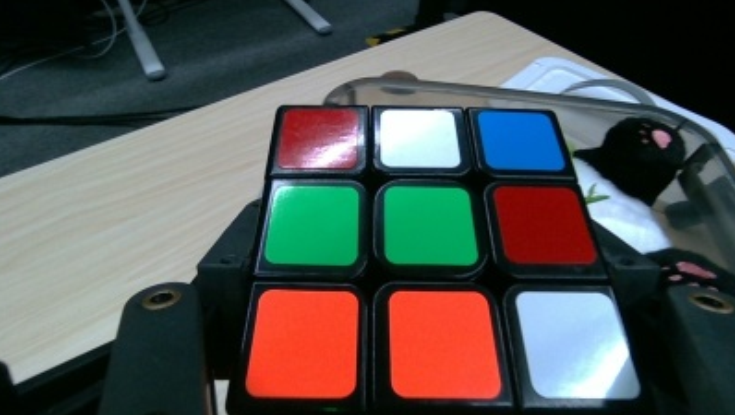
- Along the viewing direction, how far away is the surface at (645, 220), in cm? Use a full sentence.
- The distance between the lens and the surface at (645, 220) is 23.3 cm.
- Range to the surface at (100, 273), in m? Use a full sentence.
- Seen from the camera, the surface at (100, 273) lies at a depth of 0.312 m.
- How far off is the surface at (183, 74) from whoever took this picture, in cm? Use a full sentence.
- The surface at (183, 74) appears at a camera distance of 159.9 cm.
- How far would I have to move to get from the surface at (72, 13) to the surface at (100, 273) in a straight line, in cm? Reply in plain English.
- Straight-line distance, the surface at (72, 13) to the surface at (100, 273): 175.1 cm.
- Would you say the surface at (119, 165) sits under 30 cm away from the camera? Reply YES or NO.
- NO
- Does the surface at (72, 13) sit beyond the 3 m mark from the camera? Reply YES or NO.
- NO
